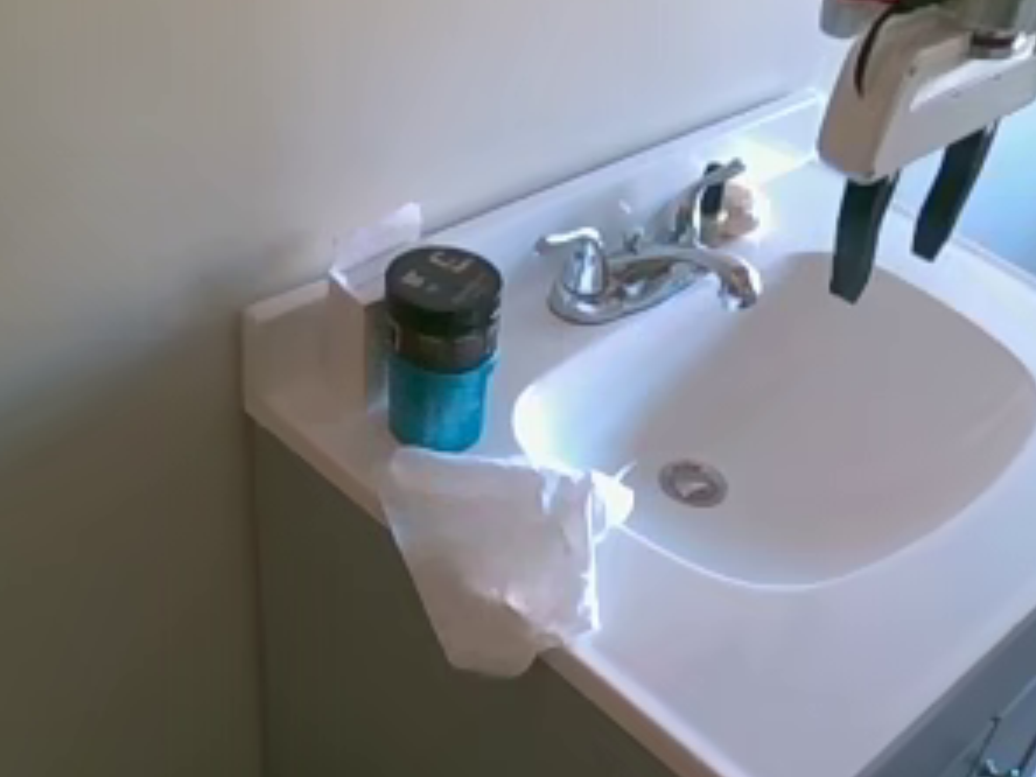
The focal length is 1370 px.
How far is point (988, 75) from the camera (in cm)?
76.8
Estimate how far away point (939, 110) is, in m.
0.746
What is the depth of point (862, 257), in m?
0.800
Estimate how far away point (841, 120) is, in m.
0.717
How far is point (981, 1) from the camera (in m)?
0.702
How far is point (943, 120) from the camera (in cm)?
75.6
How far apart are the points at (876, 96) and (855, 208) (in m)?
0.092
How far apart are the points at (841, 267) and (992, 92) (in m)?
0.128
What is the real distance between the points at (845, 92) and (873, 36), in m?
0.036
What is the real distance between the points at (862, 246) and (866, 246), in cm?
0.3
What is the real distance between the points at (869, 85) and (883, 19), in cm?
3.3
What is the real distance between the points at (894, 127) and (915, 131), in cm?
2.6
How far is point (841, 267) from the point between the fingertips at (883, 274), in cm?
5.4
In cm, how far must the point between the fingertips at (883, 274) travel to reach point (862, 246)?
6.9
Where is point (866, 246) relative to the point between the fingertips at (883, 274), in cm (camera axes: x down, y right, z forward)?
-0.5, -2.4, -6.5
